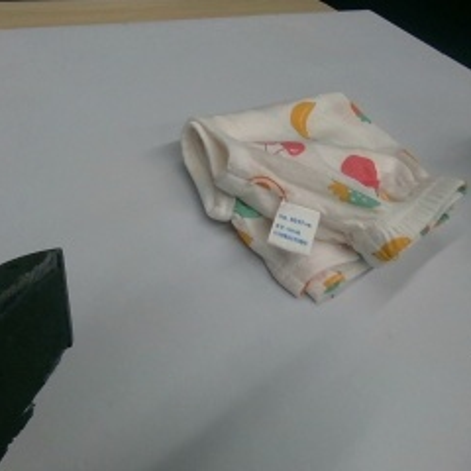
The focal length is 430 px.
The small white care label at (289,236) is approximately 0.8 inches in width.
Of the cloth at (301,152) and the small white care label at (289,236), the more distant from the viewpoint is the cloth.
